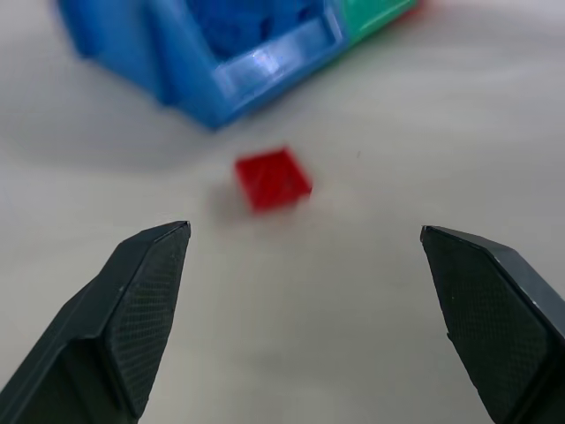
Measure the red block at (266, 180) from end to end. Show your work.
True size ≈ 3.3 cm
Edge pixels: (241, 187), (304, 172)
Size in pixels = sqrt((304 - 241)^2 + (187 - 172)^2) = 65 px
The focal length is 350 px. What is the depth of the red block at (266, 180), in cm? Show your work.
Distance = focal length * true size / size in pixels = 350 * 3.3 / 65 = 17.8 cm
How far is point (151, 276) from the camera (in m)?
0.07
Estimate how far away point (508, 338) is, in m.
0.07
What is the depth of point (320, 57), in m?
0.22
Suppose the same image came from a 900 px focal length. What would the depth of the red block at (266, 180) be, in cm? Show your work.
Distance = focal length * true size / size in pixels = 900 * 3.3 / 65 = 45.7 cm
